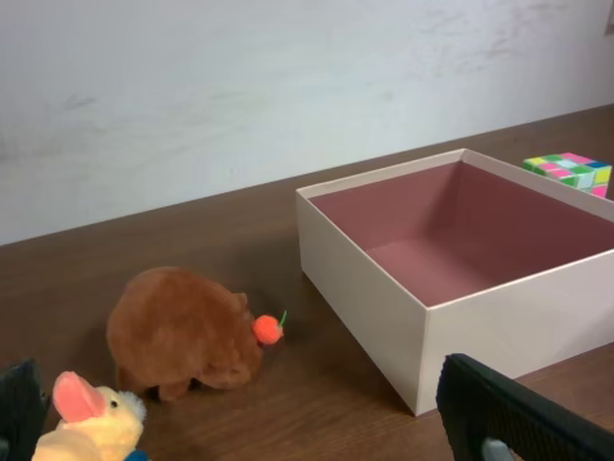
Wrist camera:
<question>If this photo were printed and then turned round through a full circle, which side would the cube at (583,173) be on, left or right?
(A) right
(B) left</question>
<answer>A</answer>
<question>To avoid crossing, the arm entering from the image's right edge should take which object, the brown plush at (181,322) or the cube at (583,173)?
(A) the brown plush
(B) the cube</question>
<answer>B</answer>
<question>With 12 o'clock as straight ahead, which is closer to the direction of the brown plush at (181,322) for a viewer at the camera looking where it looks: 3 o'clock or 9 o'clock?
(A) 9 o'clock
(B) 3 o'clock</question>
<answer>A</answer>
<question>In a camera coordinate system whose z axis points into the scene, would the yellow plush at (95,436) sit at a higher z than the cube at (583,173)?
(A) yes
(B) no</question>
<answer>B</answer>
